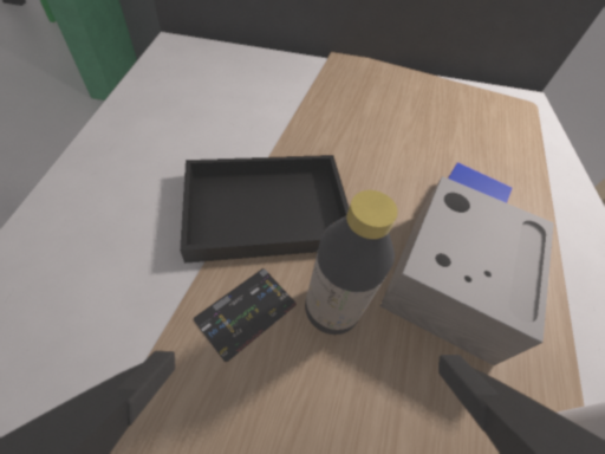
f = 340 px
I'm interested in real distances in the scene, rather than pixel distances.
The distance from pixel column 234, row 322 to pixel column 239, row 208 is 136 millimeters.
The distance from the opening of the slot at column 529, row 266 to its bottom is 4 millimeters.
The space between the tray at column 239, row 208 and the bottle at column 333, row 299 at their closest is 37 millimeters.
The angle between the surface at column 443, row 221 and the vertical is 90°.
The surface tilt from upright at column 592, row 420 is 0°.
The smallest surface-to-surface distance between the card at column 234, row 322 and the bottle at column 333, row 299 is 9 millimeters.
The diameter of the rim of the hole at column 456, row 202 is 27 millimeters.
